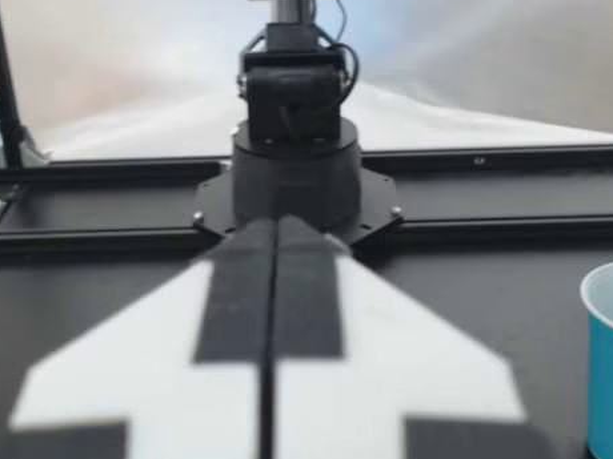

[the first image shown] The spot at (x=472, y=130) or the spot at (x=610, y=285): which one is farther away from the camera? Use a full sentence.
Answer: Ranking the spot at (x=472, y=130) and the spot at (x=610, y=285) by depth, the farther comes out as the spot at (x=472, y=130).
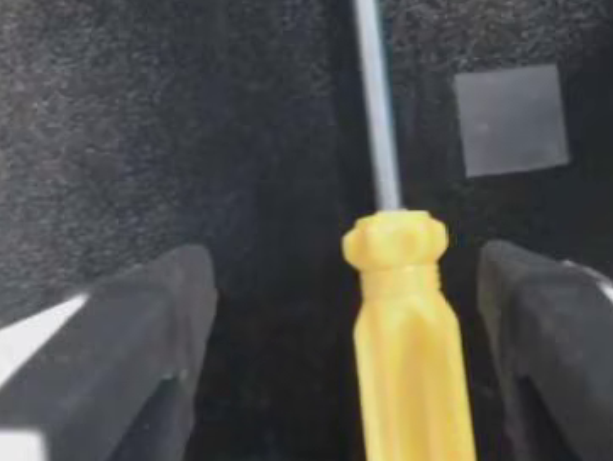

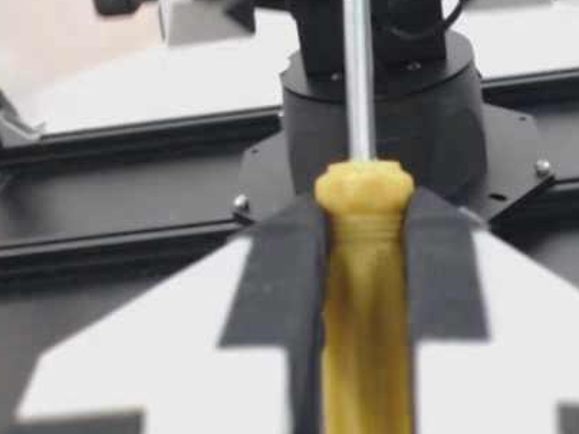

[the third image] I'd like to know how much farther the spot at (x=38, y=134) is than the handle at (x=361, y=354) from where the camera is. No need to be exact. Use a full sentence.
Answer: Behind the handle at (x=361, y=354), at a greater camera distance, sits the spot at (x=38, y=134), by 65 centimeters.
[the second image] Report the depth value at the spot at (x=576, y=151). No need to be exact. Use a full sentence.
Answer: From the lens, the spot at (x=576, y=151) is about 19 centimeters away.
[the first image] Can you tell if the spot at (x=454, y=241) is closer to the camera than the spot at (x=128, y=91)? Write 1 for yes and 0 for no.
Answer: 1
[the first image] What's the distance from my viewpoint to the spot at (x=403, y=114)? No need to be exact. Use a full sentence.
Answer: The depth of the spot at (x=403, y=114) is 106 centimeters.
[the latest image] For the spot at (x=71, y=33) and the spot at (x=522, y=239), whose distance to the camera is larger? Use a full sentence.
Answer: From the camera's viewpoint, the farther of the spot at (x=71, y=33) and the spot at (x=522, y=239) is the spot at (x=71, y=33).
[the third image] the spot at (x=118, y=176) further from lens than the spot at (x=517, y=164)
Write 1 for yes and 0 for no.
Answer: 1
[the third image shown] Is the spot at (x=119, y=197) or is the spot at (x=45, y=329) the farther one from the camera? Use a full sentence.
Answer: Between the spot at (x=119, y=197) and the spot at (x=45, y=329), the object deeper in the scene is the spot at (x=119, y=197).
